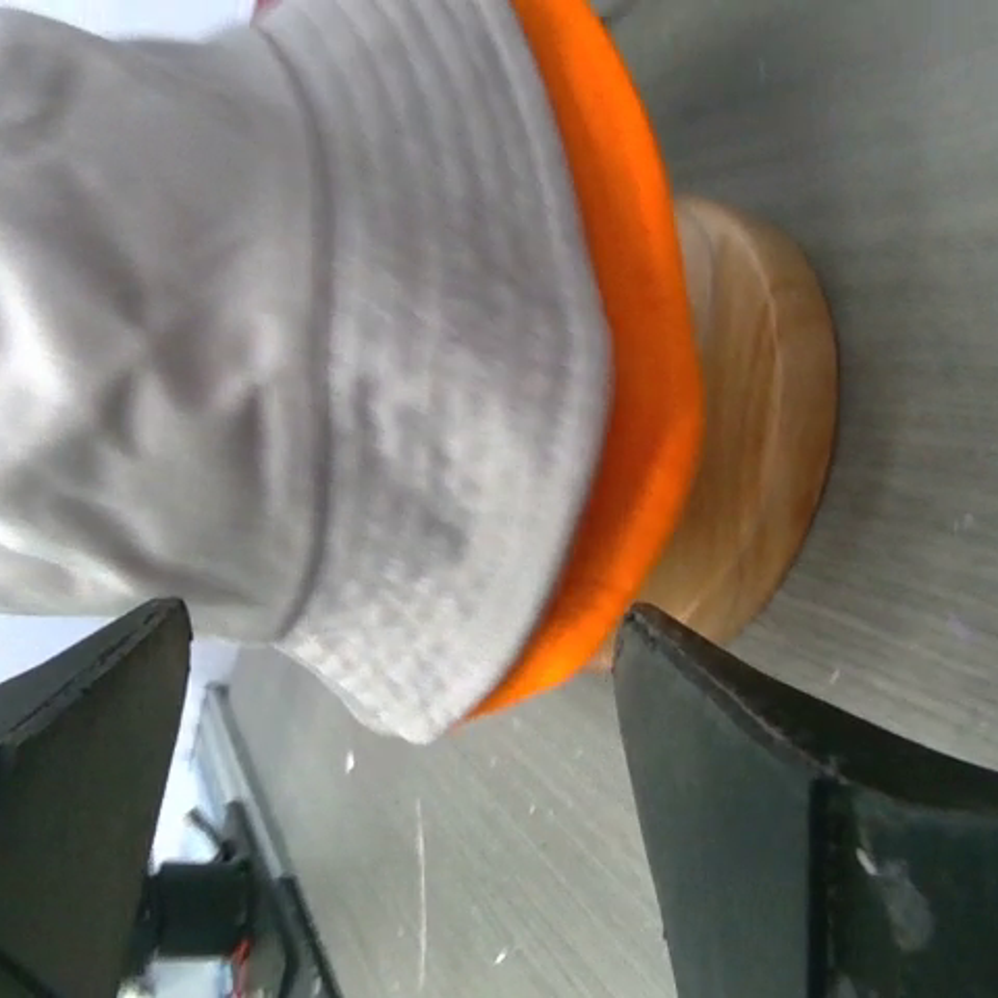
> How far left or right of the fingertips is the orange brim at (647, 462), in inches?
1.8 inches right.
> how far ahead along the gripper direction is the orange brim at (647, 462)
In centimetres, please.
Around 3.0 centimetres.
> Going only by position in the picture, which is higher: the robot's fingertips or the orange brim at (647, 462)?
The orange brim at (647, 462).
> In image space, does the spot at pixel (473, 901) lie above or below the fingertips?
Below.
